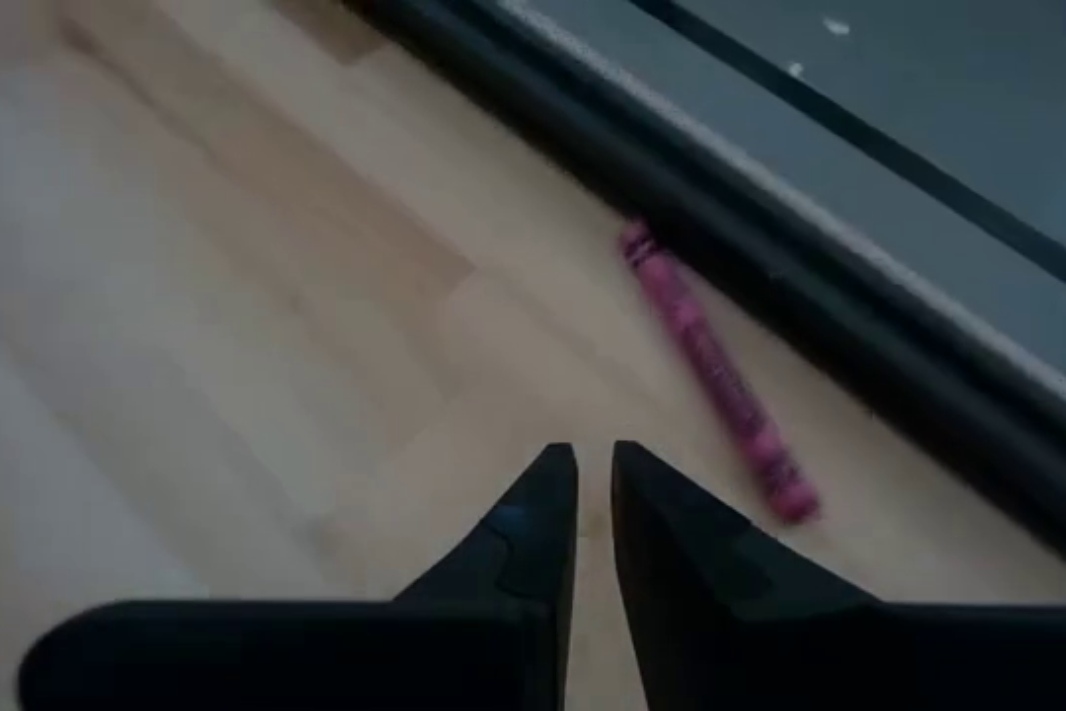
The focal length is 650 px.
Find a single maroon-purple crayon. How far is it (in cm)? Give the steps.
Position in the image: (713, 370)
Edges: (629, 224), (805, 522)
Span in pixels = √((805 - 629)² + (522 - 224)²) = 346 px
True span ≈ 8.6 cm
Depth = focal length · true span / span in pixels = 650 · 8.6 / 346 = 16.2 cm
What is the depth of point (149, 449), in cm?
14.6
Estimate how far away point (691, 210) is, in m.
0.160
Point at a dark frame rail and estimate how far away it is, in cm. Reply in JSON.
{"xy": [920, 397], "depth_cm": 14.6}
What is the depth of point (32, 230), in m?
0.168
